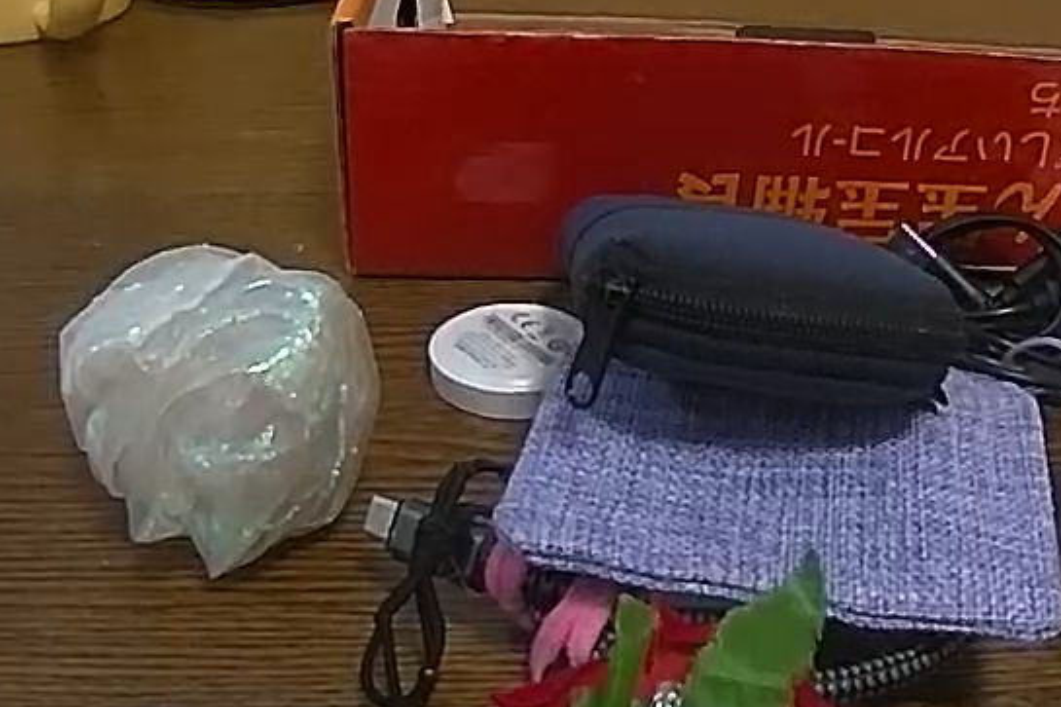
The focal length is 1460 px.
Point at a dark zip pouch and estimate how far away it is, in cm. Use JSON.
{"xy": [695, 295], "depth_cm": 24.8}
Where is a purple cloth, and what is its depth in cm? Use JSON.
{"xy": [664, 487], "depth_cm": 25.9}
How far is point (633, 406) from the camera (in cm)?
27.8
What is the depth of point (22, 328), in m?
0.359
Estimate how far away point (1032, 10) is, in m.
0.604
